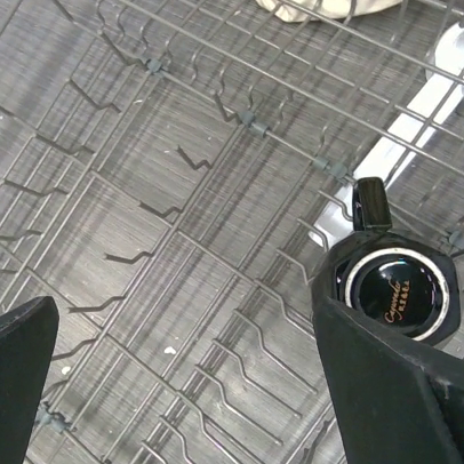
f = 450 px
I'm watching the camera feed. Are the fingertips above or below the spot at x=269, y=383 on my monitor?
above

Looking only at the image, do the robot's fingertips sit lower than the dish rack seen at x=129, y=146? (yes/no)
yes

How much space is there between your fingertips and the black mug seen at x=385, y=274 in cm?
11.9 centimetres

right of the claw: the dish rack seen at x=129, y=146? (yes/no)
no

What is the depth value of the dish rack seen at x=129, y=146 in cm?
43.5 centimetres

